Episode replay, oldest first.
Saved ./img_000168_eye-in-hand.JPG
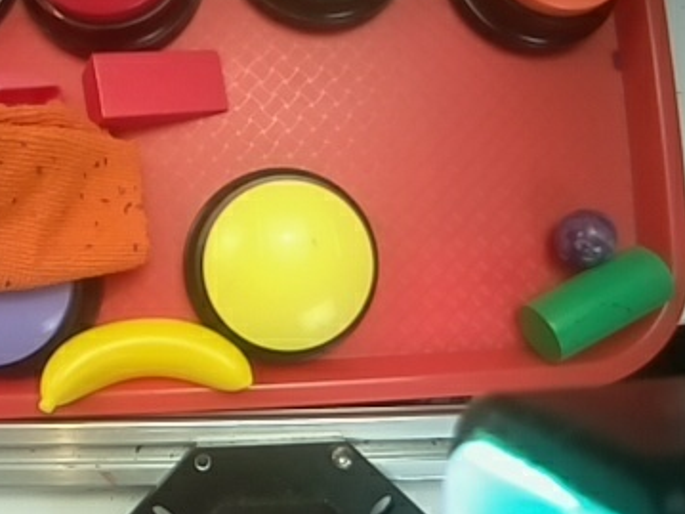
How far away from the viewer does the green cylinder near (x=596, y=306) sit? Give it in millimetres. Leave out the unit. 296
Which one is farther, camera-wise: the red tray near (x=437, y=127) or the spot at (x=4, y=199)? red tray near (x=437, y=127)
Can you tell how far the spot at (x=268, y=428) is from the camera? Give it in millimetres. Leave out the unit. 291
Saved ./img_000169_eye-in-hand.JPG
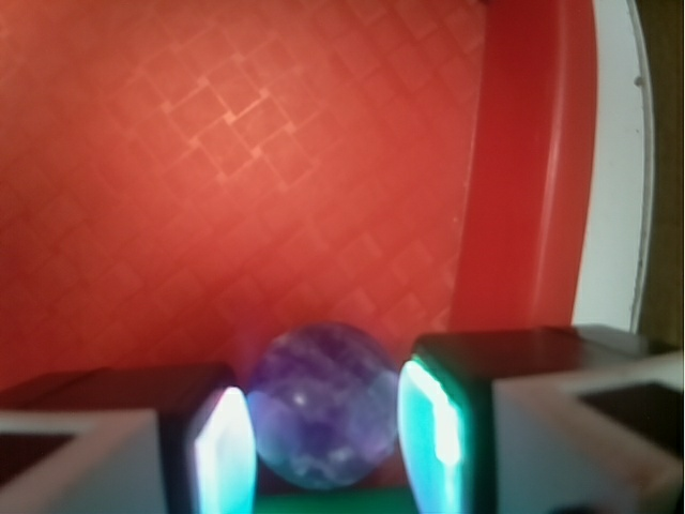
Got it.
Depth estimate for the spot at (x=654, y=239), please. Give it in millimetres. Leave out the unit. 103
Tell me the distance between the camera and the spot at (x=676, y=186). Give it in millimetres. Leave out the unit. 100
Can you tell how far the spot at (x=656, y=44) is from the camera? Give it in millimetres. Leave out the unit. 97
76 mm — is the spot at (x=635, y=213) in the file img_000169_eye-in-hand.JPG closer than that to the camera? no
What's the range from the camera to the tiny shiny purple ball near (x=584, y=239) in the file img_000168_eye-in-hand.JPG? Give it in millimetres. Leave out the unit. 304
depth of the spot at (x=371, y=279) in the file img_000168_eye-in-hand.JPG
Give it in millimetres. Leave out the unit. 283
